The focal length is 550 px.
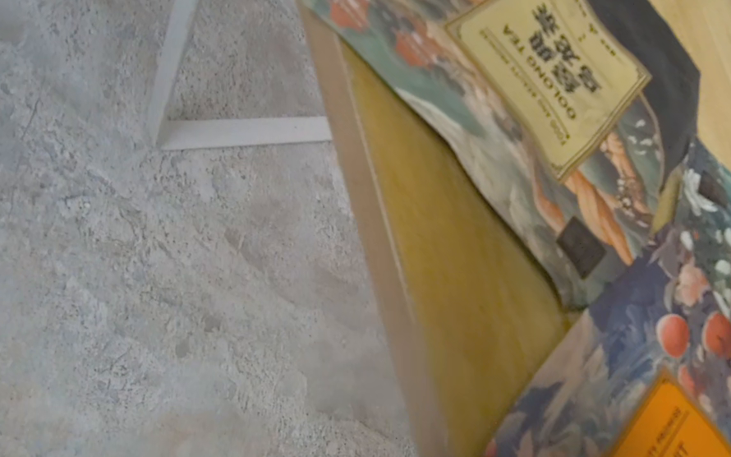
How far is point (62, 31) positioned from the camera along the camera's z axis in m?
0.261

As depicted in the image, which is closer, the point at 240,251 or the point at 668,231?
the point at 668,231

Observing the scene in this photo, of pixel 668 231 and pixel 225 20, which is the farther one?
pixel 225 20

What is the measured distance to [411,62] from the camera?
10.4 centimetres

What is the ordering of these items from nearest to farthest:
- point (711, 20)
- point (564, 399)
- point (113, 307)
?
point (564, 399) < point (711, 20) < point (113, 307)

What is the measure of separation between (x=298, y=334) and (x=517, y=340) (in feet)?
0.558

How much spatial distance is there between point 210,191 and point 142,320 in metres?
0.056

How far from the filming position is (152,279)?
24.3 centimetres

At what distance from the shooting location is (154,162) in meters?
0.257

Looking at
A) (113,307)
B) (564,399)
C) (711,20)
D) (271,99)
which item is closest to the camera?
(564,399)

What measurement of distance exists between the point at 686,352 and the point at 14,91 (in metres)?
0.252

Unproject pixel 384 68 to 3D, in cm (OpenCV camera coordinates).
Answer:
(0.4, -2.7, 10.2)

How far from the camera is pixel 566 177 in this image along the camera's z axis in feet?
0.356

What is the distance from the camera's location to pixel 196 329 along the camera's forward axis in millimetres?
242

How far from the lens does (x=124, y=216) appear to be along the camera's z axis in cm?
24.6

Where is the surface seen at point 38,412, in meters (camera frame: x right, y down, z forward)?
(-0.104, 0.056, 0.217)

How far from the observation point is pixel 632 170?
0.118m

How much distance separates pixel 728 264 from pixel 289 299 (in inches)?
7.26

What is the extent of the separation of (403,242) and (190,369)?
0.544 feet

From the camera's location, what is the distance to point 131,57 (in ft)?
0.880

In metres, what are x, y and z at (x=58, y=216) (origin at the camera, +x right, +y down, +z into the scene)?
(-0.108, -0.005, 0.238)

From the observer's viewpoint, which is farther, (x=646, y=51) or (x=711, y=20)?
(x=711, y=20)

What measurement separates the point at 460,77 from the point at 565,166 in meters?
0.028
